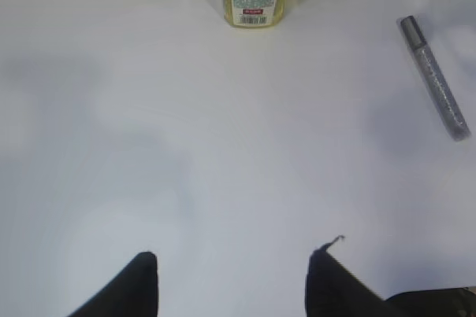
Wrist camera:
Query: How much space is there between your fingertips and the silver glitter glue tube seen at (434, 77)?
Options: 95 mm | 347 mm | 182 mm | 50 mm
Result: 347 mm
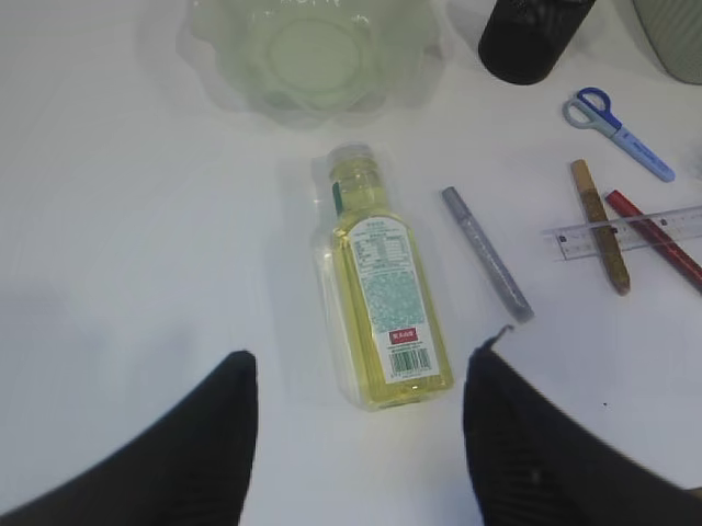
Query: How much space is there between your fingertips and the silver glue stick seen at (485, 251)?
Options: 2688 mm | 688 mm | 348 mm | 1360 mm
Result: 348 mm
